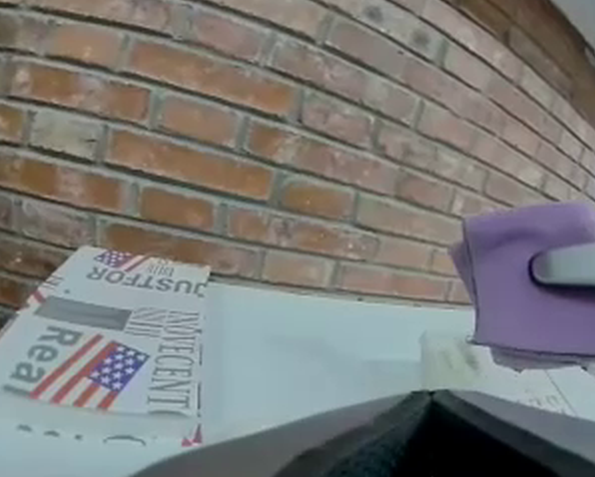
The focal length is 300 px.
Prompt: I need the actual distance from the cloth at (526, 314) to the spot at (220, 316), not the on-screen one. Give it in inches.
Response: Around 13.5 inches, point to point.

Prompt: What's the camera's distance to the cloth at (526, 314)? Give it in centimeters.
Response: The depth is 16.4 centimeters.

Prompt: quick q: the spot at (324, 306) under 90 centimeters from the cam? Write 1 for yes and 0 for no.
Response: 1

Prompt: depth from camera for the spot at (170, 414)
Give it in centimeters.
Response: The spot at (170, 414) sits about 19.8 centimeters away.

